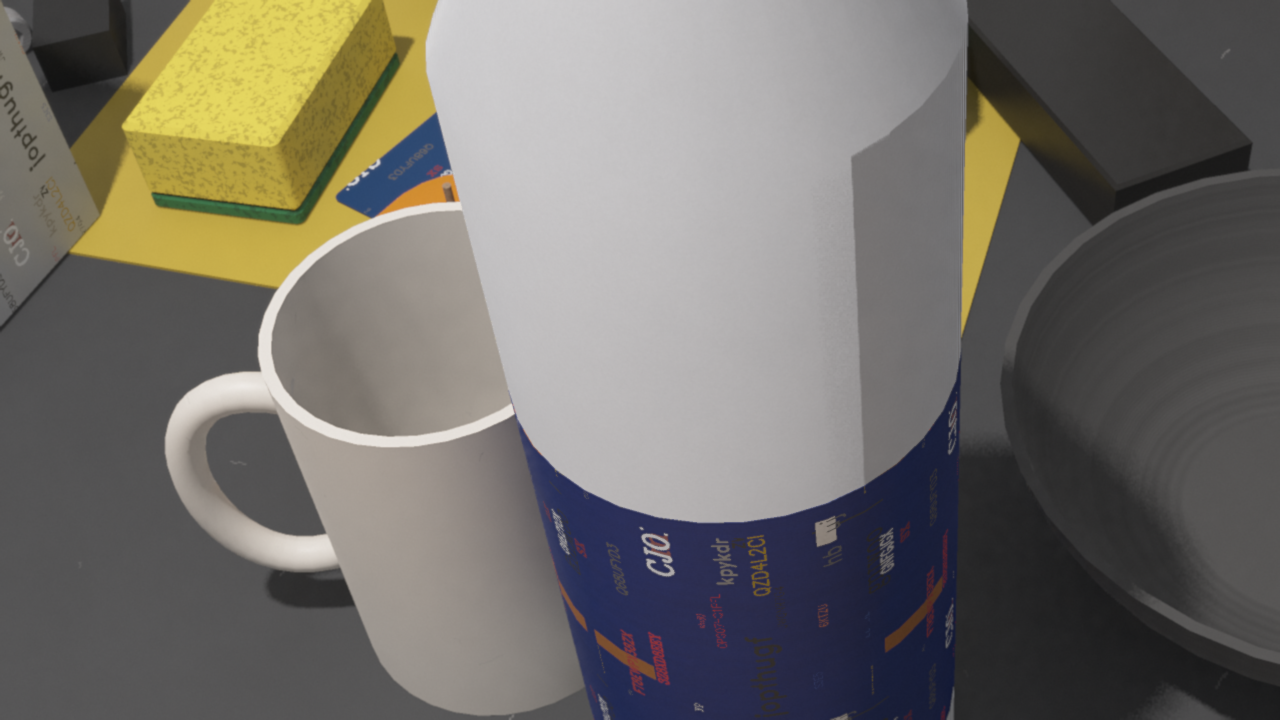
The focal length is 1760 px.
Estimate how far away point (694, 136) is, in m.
0.25
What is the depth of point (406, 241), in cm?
45.0
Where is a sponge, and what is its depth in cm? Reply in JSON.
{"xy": [262, 105], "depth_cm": 60.4}
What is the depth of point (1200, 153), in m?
0.55
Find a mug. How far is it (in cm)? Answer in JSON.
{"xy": [403, 501], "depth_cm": 40.6}
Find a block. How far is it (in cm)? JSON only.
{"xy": [1097, 101], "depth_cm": 57.3}
